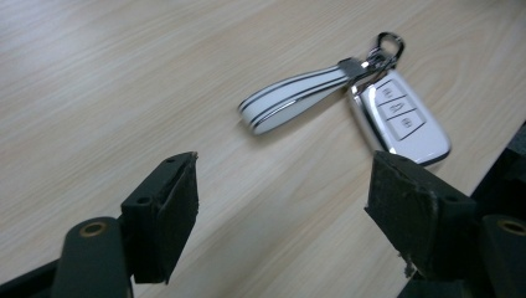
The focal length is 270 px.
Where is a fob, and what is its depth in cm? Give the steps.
Pixel: (402, 130)
Edges: (368, 86), (427, 165)
Span in pixels = √((427 - 368)² + (165 - 86)²) = 99 px
Real span ≈ 5.6 cm
Depth = focal length · real span / span in pixels = 270 · 5.6 / 99 = 15.3 cm
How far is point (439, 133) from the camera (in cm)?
15.2
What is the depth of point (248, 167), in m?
0.15
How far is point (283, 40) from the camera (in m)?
0.20
